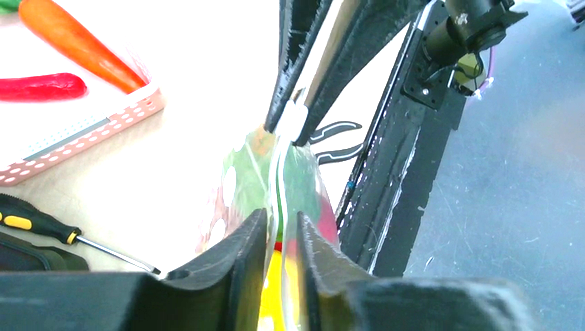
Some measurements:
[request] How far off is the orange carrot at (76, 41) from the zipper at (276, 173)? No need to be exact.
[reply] about 362 millimeters
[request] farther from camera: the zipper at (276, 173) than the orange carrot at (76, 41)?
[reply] no
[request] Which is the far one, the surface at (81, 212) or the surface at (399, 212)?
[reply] the surface at (399, 212)
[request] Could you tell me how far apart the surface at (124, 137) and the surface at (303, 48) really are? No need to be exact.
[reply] about 343 millimeters
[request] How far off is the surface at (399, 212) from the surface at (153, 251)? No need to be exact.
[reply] about 331 millimeters
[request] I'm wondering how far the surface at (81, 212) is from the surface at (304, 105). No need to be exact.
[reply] about 345 millimeters
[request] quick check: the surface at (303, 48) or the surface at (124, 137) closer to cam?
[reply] the surface at (303, 48)
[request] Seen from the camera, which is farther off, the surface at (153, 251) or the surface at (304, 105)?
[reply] the surface at (153, 251)
